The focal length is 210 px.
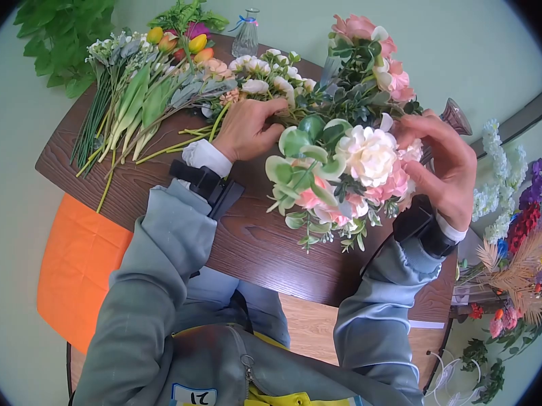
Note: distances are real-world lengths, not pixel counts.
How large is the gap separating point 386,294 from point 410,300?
4.9 centimetres

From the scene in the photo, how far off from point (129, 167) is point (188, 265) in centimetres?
20.6

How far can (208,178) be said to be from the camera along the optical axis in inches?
9.93

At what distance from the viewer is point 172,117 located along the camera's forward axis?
0.334 metres

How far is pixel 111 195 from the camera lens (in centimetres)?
27.9

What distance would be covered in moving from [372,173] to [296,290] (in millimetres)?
253

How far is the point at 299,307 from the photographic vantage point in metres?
1.019

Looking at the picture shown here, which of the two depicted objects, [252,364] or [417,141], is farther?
[252,364]

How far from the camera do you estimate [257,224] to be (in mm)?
329

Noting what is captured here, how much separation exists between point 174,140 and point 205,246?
0.665ft

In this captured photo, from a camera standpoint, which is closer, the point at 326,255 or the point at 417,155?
the point at 417,155

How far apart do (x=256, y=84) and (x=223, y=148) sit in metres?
0.155

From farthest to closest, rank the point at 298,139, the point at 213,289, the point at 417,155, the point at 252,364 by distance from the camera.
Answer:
the point at 213,289 → the point at 252,364 → the point at 417,155 → the point at 298,139

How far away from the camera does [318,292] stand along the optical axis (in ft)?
1.058

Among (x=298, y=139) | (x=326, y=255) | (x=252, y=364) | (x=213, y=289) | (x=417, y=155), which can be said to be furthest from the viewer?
(x=213, y=289)

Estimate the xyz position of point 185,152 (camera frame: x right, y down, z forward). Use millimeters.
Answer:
(-117, -70, 264)

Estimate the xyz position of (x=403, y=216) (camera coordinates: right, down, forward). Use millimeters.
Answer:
(168, 16, 225)

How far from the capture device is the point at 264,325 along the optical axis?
42.2 cm

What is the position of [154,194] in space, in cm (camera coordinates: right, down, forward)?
(-14.7, -1.2, 23.4)

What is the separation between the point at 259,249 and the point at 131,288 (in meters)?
0.199

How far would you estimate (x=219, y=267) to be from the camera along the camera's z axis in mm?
296

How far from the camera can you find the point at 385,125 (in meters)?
0.148

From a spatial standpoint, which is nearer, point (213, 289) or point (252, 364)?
point (252, 364)
